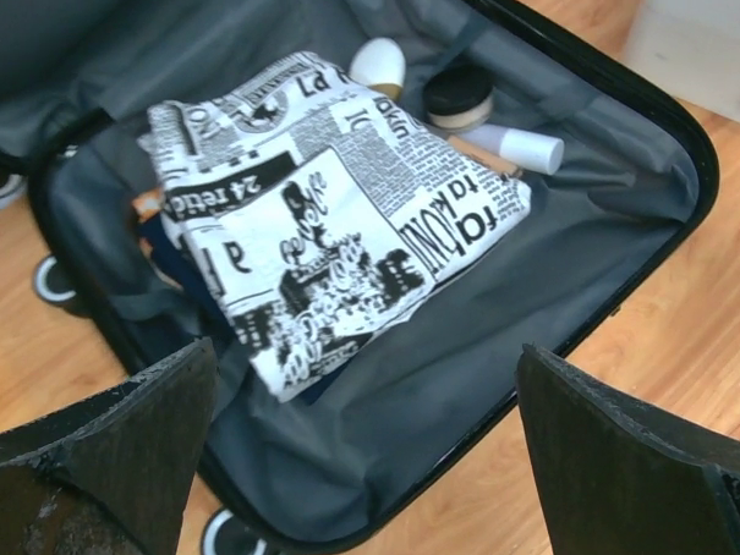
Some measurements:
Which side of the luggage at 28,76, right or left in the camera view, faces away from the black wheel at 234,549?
left
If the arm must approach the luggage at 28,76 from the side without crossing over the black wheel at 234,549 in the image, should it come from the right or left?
left
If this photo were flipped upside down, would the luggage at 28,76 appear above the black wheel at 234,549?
no
